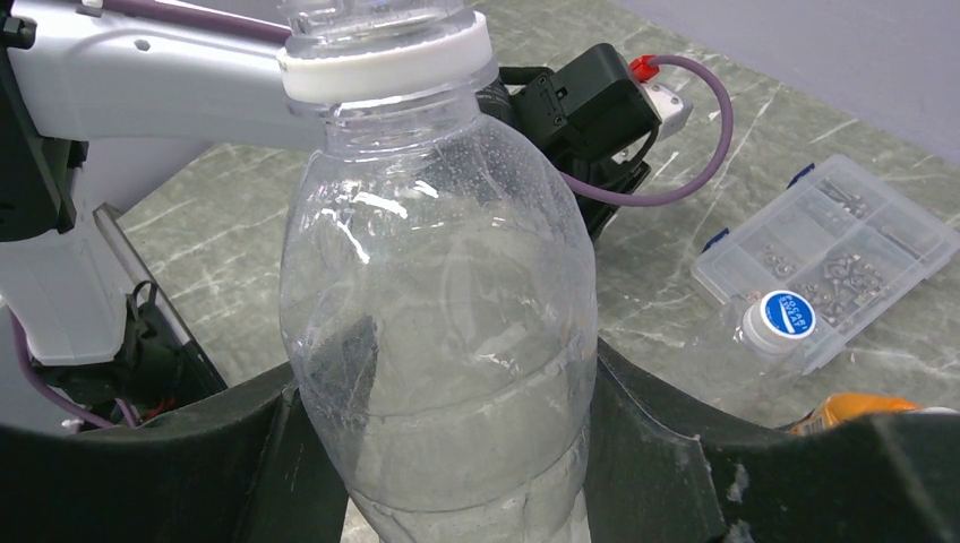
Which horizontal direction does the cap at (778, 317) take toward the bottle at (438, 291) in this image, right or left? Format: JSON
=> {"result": "left"}
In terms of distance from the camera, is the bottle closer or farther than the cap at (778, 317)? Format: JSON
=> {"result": "closer"}
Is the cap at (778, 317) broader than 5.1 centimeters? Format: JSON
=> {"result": false}
